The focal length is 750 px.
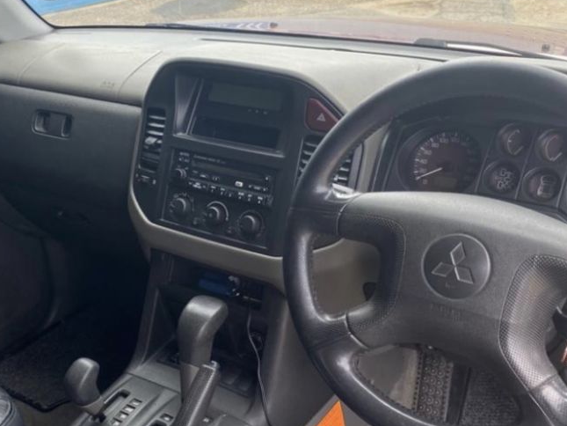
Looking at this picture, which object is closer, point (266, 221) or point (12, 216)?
point (266, 221)

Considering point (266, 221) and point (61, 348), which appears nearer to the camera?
point (266, 221)

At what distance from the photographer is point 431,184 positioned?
1.36 m

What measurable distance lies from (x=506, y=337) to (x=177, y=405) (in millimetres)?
777

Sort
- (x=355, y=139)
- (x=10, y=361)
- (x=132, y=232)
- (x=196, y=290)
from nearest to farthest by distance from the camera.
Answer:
(x=355, y=139)
(x=196, y=290)
(x=132, y=232)
(x=10, y=361)

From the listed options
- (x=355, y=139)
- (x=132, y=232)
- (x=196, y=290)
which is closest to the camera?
(x=355, y=139)

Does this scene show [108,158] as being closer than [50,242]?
Yes

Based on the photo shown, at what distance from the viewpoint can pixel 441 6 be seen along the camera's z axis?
261 cm

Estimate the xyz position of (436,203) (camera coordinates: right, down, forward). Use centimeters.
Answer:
(21, -1, 105)

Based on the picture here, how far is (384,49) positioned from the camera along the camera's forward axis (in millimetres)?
1651

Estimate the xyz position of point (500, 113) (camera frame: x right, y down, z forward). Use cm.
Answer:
(36, -17, 127)

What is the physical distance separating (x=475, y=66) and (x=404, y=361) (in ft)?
3.48

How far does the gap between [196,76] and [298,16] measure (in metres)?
0.68

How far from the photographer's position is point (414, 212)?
1055 mm

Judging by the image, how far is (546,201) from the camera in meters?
1.27

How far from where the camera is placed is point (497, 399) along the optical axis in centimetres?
203

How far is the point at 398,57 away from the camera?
1.51 meters

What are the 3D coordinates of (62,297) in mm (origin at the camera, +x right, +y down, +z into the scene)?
(-728, 277, 2456)

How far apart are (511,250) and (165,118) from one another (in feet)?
2.74

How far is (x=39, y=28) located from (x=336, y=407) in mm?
1426

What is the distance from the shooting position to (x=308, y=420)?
159 cm

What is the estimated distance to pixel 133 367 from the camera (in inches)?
64.7

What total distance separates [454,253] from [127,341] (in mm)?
1584
